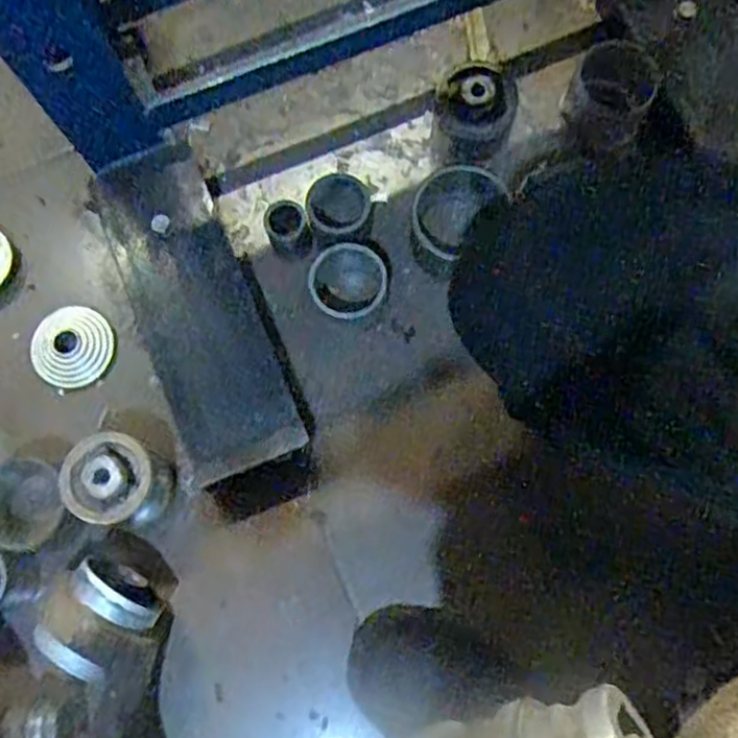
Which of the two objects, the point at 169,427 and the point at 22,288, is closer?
the point at 169,427

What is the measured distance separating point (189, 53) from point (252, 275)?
28.2 cm

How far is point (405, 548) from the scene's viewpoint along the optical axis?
0.659 metres

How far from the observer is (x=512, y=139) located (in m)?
0.701

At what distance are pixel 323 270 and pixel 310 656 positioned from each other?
331 mm

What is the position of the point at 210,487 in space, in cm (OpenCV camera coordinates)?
(-13.7, 10.2, 65.6)

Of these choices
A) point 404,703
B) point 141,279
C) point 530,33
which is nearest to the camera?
point 404,703

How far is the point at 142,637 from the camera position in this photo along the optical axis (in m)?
0.579

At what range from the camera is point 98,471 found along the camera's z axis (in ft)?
1.982

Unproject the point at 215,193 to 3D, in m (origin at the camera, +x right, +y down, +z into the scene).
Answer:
(-0.153, -0.175, 0.760)

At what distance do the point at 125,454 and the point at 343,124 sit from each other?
39.6 cm

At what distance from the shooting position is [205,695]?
2.043ft

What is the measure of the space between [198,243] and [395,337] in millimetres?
199

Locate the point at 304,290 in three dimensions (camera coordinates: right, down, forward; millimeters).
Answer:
(-58, -70, 684)

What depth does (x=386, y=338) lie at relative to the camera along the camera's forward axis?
26.79 inches

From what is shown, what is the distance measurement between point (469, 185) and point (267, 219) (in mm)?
182

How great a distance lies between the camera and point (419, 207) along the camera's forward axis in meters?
0.679

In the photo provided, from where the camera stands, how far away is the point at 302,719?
62.7 centimetres

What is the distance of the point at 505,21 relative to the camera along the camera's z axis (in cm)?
76.8

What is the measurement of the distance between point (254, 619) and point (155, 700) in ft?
0.323

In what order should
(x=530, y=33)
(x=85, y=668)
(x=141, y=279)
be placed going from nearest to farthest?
1. (x=85, y=668)
2. (x=141, y=279)
3. (x=530, y=33)

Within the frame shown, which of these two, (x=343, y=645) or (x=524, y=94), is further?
(x=524, y=94)
